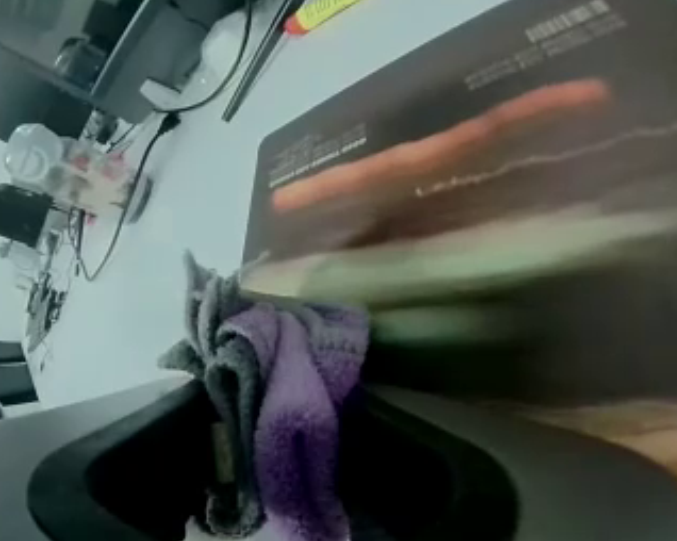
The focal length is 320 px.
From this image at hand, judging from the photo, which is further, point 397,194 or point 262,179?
point 262,179

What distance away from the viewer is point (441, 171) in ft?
0.406

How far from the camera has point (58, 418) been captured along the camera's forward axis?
0.053m

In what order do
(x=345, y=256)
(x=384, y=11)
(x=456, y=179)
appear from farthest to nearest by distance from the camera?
1. (x=384, y=11)
2. (x=345, y=256)
3. (x=456, y=179)

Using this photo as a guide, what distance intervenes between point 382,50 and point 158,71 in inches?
15.38

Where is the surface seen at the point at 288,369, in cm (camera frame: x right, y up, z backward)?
(-1.3, -2.7, -8.8)

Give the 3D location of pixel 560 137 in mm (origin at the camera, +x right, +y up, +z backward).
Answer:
(78, 42, -98)

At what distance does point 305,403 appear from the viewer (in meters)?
0.082

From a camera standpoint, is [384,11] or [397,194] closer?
[397,194]

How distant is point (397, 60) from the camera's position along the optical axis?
0.501 feet

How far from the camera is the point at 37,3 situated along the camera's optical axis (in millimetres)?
148

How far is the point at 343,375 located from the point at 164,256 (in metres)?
0.241

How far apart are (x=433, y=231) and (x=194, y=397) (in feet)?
0.320

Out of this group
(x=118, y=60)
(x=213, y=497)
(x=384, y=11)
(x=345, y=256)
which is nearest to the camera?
(x=213, y=497)

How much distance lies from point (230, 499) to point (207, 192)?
0.743 ft

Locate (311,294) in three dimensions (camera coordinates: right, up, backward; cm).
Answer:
(-1.2, -1.1, -14.9)

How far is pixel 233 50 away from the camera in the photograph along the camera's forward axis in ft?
0.870

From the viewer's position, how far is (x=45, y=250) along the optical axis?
1.146 meters

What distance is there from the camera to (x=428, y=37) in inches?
5.65

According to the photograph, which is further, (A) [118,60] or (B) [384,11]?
(A) [118,60]

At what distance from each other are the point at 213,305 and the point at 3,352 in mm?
2009

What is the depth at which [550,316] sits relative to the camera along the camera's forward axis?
3.60 inches

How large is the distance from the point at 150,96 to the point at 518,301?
0.549 metres
